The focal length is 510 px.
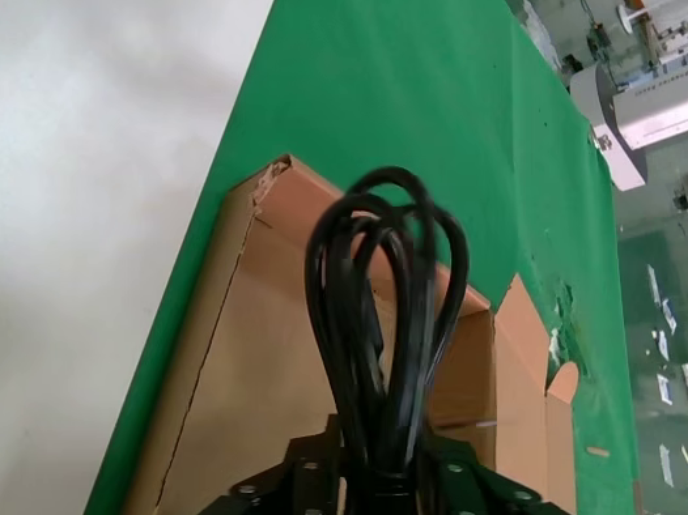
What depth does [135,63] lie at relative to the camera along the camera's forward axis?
24.1cm

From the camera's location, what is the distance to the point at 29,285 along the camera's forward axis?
7.44 inches

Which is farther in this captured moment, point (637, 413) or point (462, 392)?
point (637, 413)

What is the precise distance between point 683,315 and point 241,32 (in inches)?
175.84

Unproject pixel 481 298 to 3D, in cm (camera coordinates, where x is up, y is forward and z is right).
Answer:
(-2.6, 33.0, 8.9)

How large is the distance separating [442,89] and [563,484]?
1.200 ft

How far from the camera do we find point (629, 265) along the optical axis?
3323 millimetres

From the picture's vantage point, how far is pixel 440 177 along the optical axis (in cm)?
42.5

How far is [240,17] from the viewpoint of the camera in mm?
300

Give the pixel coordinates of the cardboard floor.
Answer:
[247,370]

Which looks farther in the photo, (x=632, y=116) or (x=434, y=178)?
(x=632, y=116)

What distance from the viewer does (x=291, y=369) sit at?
0.270 metres

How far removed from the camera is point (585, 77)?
289.8cm

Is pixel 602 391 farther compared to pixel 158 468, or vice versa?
pixel 602 391

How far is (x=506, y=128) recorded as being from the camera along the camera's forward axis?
549mm

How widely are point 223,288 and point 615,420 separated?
52.2 centimetres

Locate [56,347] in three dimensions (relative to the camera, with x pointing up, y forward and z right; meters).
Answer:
(-0.033, 0.191, -0.106)

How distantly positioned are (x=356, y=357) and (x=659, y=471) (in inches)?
129.84
